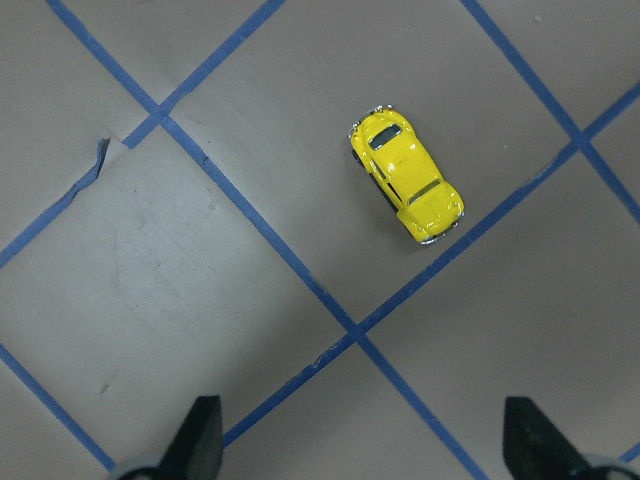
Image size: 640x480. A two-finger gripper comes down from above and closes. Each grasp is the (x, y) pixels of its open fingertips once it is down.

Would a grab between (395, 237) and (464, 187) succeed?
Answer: Yes

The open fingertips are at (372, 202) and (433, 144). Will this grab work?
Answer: Yes

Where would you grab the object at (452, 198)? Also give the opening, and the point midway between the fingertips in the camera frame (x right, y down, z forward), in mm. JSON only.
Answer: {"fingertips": [[369, 201], [440, 153]], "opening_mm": 67, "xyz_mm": [64, -49, 365]}

